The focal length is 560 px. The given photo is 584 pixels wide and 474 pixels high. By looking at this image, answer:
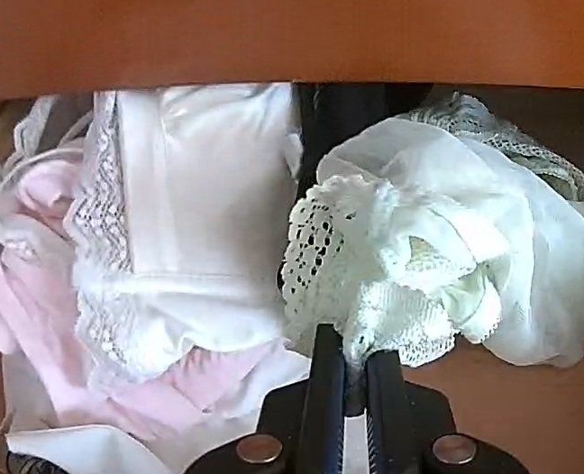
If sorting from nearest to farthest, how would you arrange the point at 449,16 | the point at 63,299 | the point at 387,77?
the point at 449,16 < the point at 387,77 < the point at 63,299

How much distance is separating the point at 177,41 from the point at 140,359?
0.368 feet

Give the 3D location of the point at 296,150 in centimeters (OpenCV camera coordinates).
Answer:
(0.1, -3.4, 21.8)

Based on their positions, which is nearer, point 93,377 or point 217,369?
point 93,377

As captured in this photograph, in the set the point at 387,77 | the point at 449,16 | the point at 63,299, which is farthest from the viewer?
the point at 63,299

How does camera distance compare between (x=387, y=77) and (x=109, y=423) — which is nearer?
(x=387, y=77)

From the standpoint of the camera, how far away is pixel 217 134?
0.706 feet

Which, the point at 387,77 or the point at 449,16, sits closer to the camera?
the point at 449,16

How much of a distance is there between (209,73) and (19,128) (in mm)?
135

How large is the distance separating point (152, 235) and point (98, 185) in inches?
1.19

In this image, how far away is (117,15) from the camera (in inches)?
7.25

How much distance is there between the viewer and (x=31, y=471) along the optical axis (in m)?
0.18

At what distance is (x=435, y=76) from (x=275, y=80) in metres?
0.06

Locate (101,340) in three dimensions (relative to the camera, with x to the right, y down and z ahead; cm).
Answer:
(-6.6, 3.6, 18.2)

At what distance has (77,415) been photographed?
0.20 meters

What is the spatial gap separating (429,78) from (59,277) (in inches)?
6.09

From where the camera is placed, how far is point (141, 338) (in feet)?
0.61

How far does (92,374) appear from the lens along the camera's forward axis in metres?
0.19

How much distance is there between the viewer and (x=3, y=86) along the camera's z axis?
9.61 inches

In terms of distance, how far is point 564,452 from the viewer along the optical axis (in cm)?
19.1

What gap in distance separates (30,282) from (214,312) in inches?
3.06

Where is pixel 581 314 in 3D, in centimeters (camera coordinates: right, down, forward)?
(10.1, 2.9, 17.6)

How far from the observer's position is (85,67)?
0.702ft
